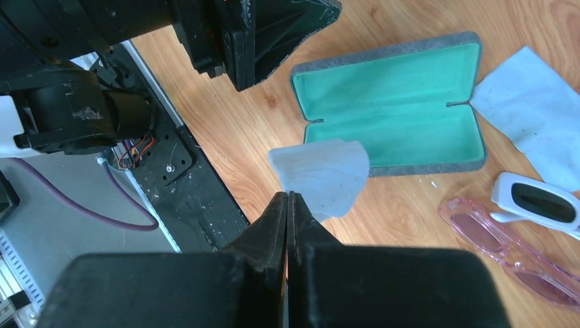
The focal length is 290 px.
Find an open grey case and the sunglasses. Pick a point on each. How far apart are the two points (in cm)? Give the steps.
Open grey case: pixel (389, 103), depth ≈ 28.8 cm
Sunglasses: pixel (509, 252), depth ≈ 27.2 cm
Offset across the image ≈ 17.9 cm
Depth offset = 28.8 - 27.2 = 1.6 cm
Total distance = sqrt(offset across the image^2 + depth offset^2) = sqrt(17.9^2 + 1.6^2) = 18.0 cm
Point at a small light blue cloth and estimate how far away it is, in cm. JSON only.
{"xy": [319, 175], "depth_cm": 17.3}
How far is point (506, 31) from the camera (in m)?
0.261
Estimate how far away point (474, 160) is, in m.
0.240
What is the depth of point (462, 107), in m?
0.271
